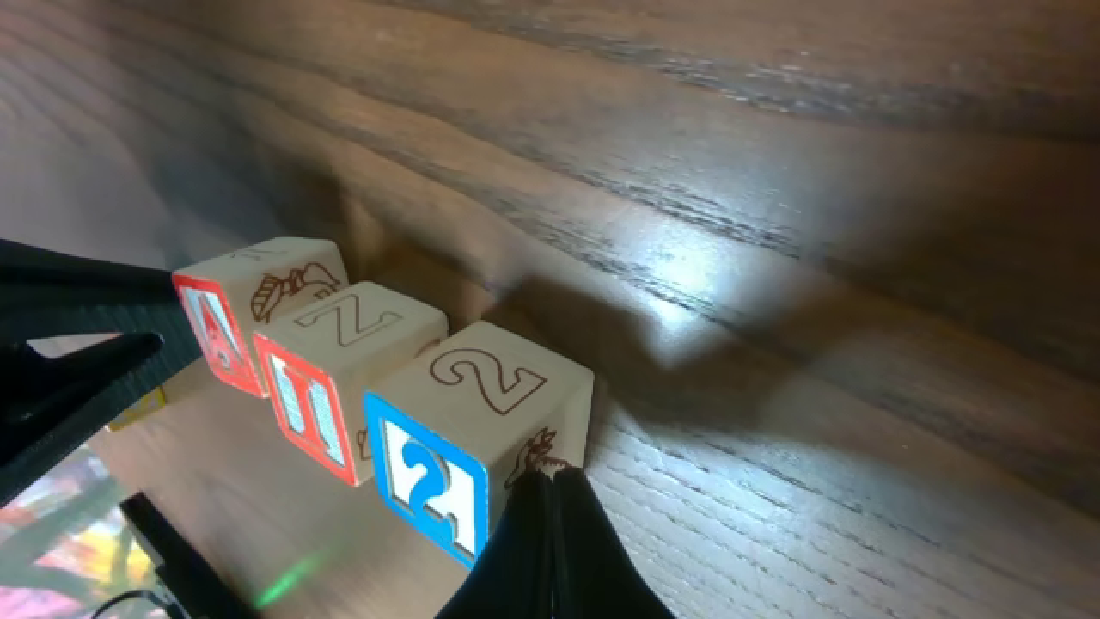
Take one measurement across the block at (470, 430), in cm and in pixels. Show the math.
True span ≈ 4.0 cm
Opposite edges: (391, 504), (554, 354)
Span in pixels = √((554 − 391)² + (504 − 354)²) = 222 px
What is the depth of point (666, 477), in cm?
10.2
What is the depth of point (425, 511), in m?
0.096
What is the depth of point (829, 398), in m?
0.077
